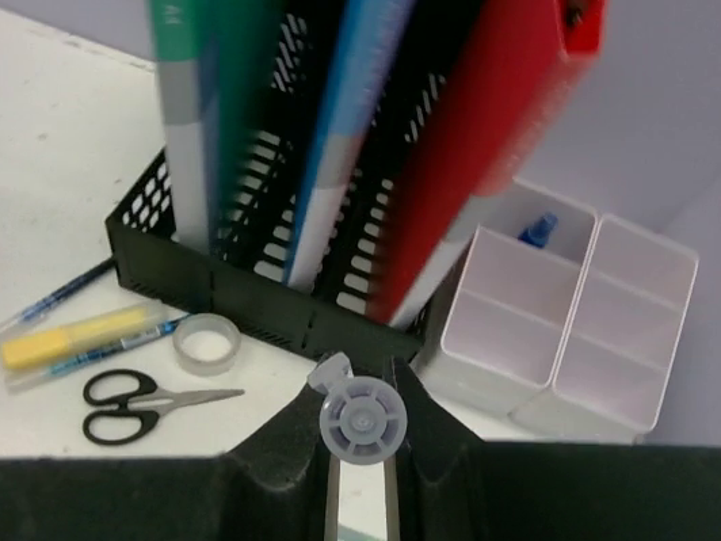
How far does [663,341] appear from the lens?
17.47 inches

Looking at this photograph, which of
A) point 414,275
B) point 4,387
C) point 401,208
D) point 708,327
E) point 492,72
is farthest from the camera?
point 708,327

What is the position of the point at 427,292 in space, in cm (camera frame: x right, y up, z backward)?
(4.5, -1.5, -35.8)

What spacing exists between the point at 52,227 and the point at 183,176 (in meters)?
0.20

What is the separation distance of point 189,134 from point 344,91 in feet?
0.37

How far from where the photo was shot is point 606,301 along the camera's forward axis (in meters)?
0.45

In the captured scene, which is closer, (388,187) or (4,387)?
(4,387)

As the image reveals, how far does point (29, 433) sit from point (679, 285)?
52.9cm

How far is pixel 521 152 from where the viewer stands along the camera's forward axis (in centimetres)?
25.6

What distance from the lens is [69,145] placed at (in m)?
0.52

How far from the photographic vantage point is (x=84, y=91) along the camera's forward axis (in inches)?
22.34

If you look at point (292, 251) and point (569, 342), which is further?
point (569, 342)

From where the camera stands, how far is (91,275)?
0.45 meters

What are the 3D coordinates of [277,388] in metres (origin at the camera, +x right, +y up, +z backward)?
(-0.068, -0.097, -0.436)

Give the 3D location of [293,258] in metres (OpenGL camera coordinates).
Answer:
(-0.047, 0.008, -0.378)

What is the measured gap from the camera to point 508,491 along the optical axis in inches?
1.29

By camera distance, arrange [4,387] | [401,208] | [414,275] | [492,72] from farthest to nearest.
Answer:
1. [401,208]
2. [4,387]
3. [414,275]
4. [492,72]

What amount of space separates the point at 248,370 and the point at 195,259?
0.11 m

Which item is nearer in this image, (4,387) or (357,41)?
(357,41)

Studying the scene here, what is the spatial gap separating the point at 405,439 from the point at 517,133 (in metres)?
0.20

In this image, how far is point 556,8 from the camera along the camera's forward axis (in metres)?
0.24

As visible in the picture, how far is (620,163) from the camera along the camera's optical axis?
0.59m

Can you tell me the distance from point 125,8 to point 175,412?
17.24 inches
